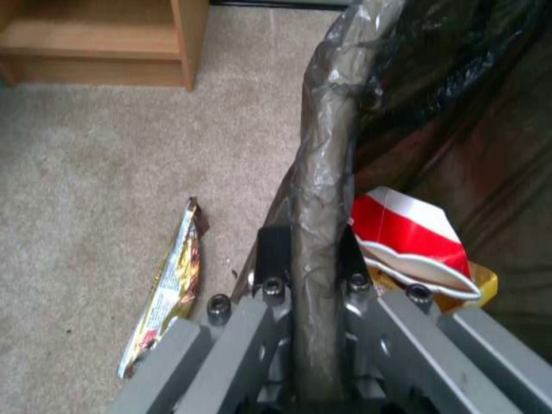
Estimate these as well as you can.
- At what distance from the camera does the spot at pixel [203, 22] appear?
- Close to 0.729 meters.
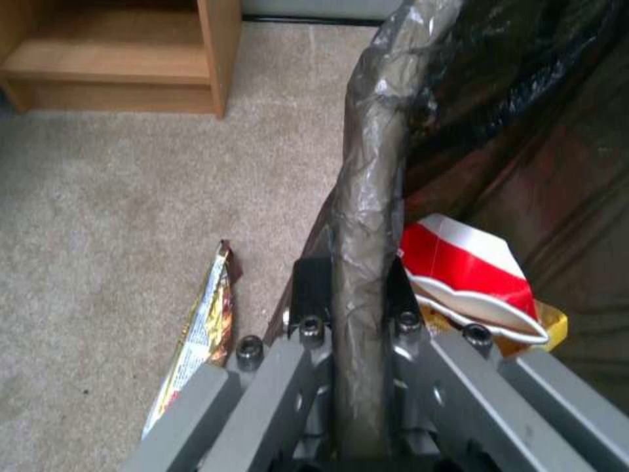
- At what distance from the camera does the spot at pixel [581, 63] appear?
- Close to 0.171 meters.
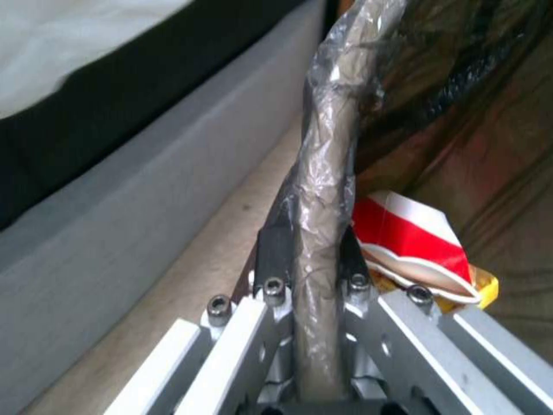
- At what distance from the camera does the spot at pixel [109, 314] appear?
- Close to 0.428 meters.
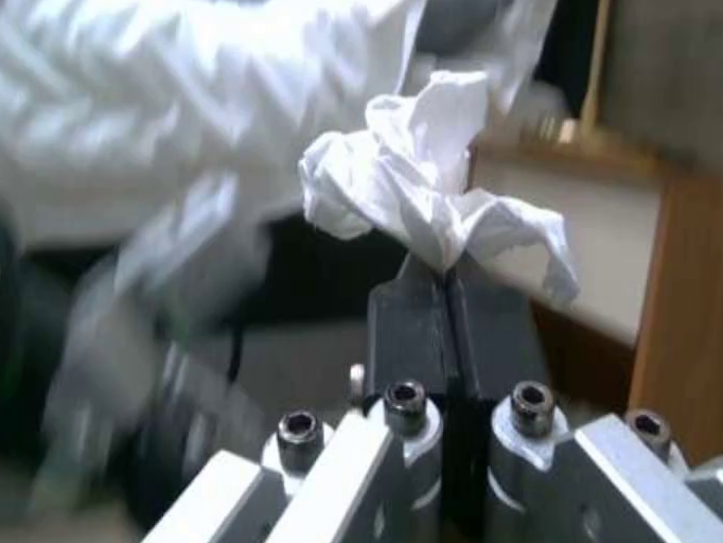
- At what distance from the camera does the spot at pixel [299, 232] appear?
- Close to 0.850 meters.
